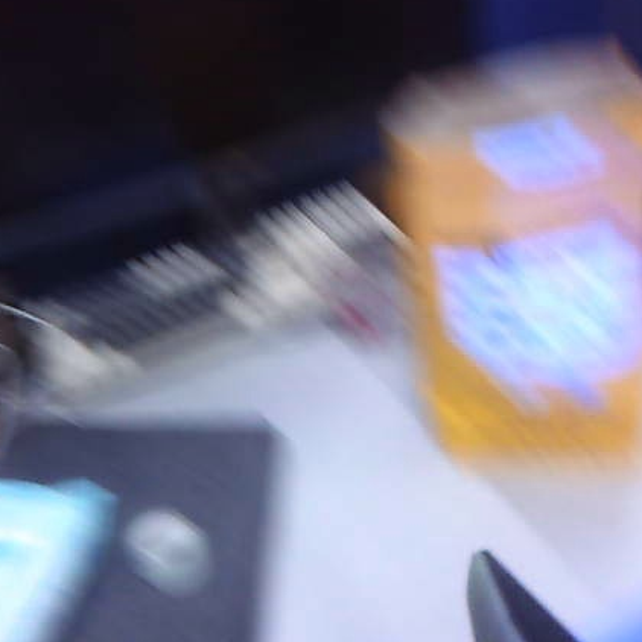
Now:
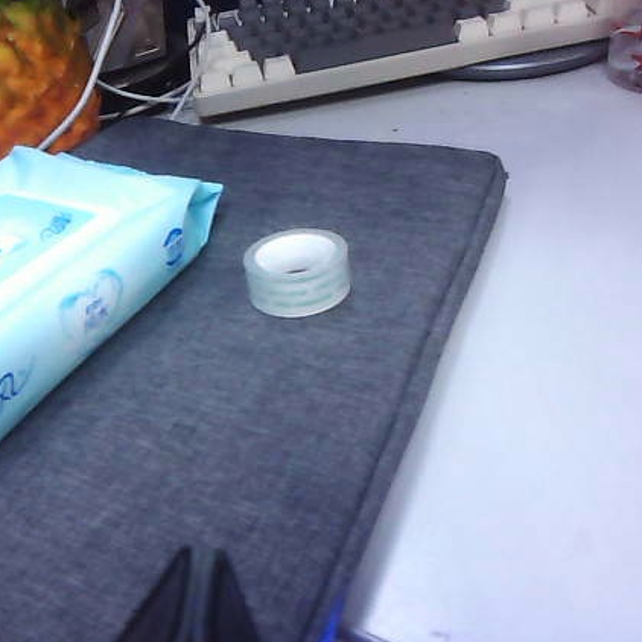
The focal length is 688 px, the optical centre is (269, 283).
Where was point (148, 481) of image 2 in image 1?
out of view
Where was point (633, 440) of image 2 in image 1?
[362, 605]
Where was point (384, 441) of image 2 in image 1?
out of view
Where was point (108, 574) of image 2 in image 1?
out of view
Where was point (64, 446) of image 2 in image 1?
out of view
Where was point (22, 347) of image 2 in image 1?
out of view
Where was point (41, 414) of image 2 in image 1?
out of view
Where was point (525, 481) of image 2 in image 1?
out of view
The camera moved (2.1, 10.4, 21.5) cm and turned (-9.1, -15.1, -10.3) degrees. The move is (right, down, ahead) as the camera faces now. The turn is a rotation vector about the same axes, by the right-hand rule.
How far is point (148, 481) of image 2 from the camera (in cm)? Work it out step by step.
Match in image 1: out of view, so can't triangulate
Depth ≈ 23.2 cm
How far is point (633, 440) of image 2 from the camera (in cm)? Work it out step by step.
Match in image 1: (362, 605)
Lens distortion: small
With the camera's turn undone = (362, 605) rotated by (9.1, 15.1, 10.3) degrees = (494, 522)
Parallax in x = 494 − 633 = -139 px
Pixels from centre = 494 − 269 = 225 px
Depth = (focal length × move right − pixels from centre × move ahead) ÷ parallax = (688 × 2.1 − 225 × 21.5) ÷ (-139) = (1444.8 − 4837.5) ÷ (-139) = -3392.7 ÷ (-139) = 24.4 cm
